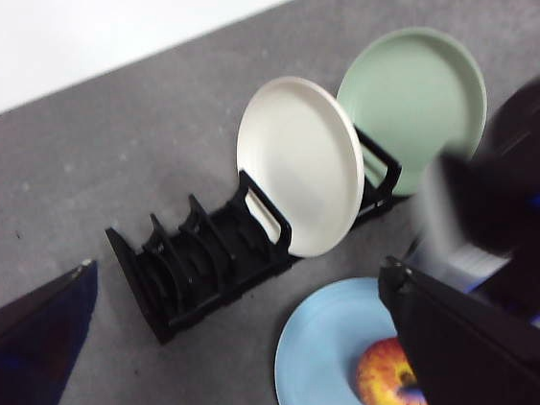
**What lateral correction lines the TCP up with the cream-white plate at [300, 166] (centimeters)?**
6.9 centimeters right.

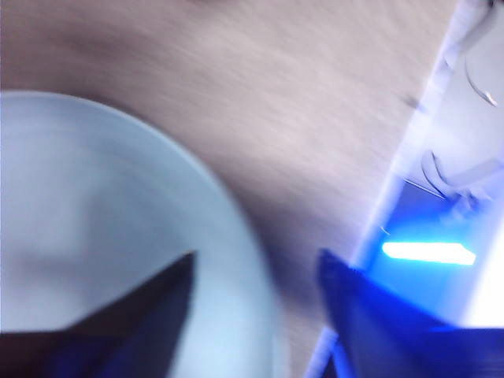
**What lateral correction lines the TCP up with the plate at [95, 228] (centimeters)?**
7.5 centimeters left.

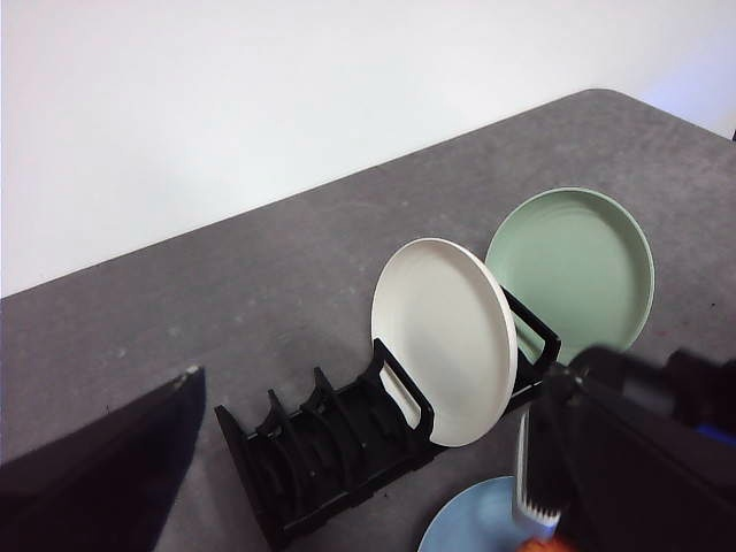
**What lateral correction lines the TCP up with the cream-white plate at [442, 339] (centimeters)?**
6.6 centimeters right.

